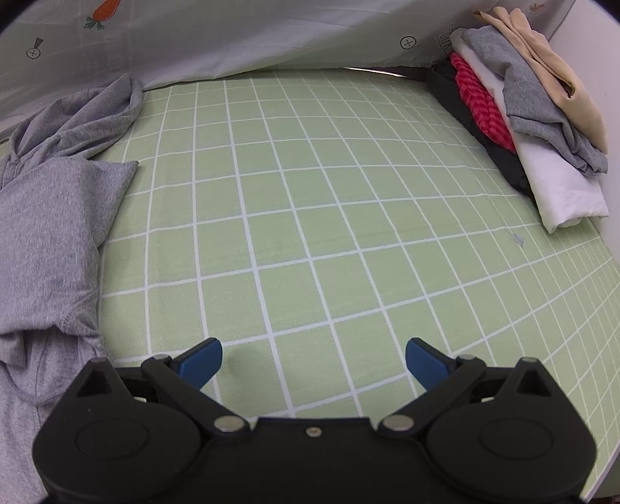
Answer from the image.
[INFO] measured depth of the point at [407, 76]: 438 millimeters
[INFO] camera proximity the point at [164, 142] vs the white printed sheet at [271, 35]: the point at [164, 142]
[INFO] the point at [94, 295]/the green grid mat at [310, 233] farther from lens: the green grid mat at [310, 233]
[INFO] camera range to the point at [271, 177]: 238 millimeters
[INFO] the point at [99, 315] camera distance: 154 millimeters
